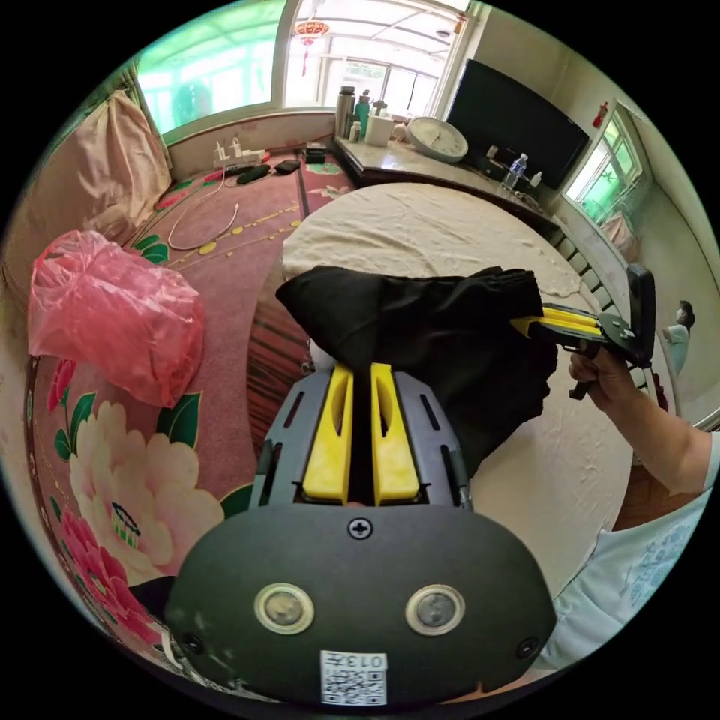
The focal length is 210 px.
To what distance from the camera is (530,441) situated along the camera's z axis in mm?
321

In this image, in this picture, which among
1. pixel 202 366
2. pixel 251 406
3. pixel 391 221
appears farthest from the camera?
pixel 391 221

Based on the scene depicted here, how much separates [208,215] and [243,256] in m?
0.390

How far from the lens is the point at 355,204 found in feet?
1.657

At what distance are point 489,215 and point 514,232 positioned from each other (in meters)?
0.130

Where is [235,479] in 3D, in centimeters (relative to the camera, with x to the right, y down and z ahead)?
(-23.5, 21.3, 31.4)

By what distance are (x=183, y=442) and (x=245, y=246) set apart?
1.800ft

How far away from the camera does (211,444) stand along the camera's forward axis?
0.329 m

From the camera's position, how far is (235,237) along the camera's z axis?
1.735 feet

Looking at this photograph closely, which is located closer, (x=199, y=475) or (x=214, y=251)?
(x=199, y=475)

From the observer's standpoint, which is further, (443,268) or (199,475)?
(443,268)

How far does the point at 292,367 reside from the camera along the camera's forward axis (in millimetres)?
308

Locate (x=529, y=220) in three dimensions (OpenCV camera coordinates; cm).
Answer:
(106.0, -91.8, 89.3)

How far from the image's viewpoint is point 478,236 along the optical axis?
554mm

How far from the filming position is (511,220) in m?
0.720

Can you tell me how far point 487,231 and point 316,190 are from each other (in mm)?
680

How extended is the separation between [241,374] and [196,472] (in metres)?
0.226

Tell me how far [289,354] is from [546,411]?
1.755ft

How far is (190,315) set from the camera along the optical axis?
34.2 centimetres

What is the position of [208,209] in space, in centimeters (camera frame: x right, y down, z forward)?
(-63.5, -63.8, 58.4)

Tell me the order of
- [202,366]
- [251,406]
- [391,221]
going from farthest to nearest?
[391,221]
[202,366]
[251,406]

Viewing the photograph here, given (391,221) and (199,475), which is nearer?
(199,475)

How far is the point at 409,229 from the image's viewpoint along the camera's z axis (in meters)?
0.487
